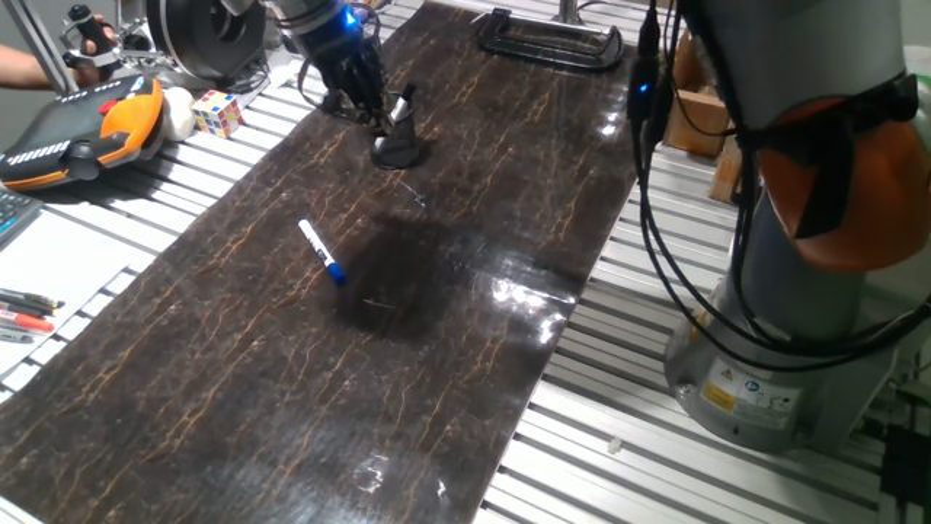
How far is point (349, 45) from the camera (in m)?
0.725
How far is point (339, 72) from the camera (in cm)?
74.7
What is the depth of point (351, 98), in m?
0.790
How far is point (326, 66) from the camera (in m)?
0.732
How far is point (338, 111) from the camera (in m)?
0.746
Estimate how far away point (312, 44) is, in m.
0.712
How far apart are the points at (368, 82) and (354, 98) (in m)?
0.027
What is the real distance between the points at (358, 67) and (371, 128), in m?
0.078
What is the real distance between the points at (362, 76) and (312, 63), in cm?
7.0
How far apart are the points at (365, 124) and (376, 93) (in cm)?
3.9
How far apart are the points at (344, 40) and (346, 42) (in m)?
0.005
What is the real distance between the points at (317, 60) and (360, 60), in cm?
6.0
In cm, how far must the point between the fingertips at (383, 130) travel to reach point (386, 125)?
0.7
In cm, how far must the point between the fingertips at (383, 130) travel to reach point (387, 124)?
1.0
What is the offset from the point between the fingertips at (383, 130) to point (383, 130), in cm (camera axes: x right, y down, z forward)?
0.2, 0.4, -1.8
